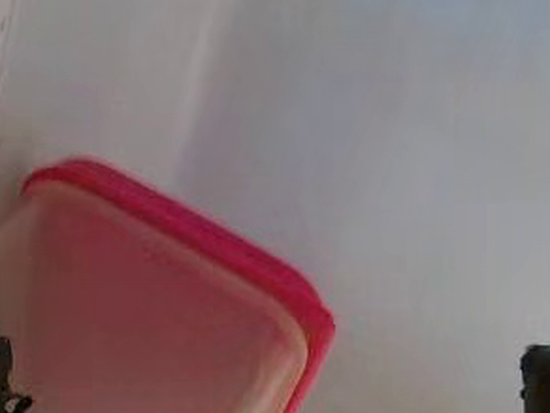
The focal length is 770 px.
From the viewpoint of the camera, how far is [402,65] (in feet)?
0.684

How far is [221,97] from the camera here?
220mm

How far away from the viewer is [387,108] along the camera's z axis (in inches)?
8.32

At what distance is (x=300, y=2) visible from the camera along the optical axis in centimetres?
21.1

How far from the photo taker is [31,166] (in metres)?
0.134

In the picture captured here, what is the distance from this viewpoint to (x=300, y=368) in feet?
0.509

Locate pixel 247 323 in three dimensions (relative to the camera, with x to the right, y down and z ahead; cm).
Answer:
(-0.6, 2.3, 14.8)

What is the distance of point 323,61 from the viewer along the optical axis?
0.696 ft

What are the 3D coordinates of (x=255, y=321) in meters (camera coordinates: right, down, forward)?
(-0.004, 0.023, 0.149)

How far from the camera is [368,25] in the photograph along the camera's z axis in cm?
20.8

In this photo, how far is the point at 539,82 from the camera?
0.202 meters

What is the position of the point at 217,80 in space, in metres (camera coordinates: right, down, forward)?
(-0.017, -0.035, 0.218)
